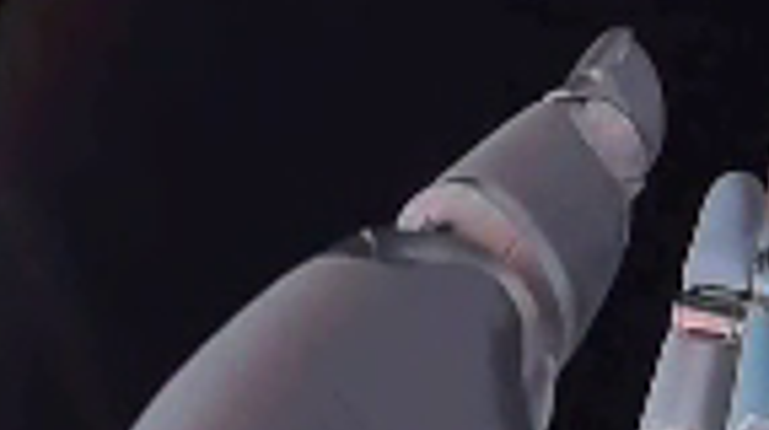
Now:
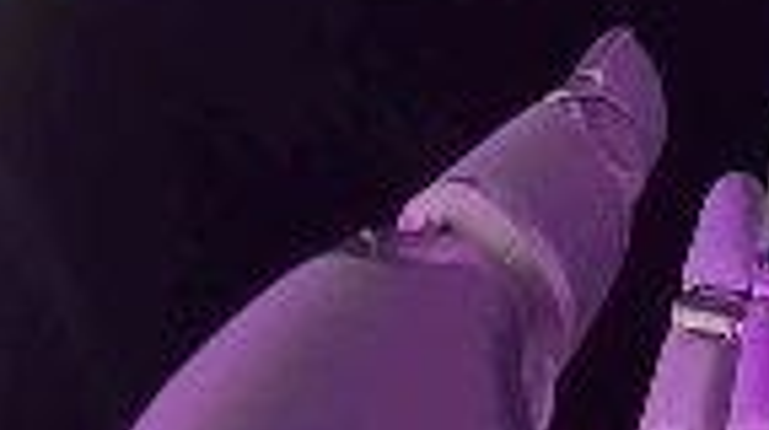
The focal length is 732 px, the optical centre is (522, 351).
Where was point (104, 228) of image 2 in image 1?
[110, 257]
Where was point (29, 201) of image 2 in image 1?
[36, 225]
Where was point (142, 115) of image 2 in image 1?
[150, 147]
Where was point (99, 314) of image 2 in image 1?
[103, 343]
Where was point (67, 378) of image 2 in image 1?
[70, 405]
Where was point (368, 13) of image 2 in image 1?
[375, 57]
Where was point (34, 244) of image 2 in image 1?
[41, 269]
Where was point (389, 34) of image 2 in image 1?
[396, 80]
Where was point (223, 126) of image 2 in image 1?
[229, 162]
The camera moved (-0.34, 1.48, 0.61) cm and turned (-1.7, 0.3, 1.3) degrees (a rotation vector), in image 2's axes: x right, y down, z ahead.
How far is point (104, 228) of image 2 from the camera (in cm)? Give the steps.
In image 1: (110, 257)
Lens distortion: too large to triangulate
Estimated depth ≈ 78.3 cm
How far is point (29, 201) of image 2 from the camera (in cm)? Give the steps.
In image 1: (36, 225)
Lens distortion: too large to triangulate
Estimated depth ≈ 87.1 cm
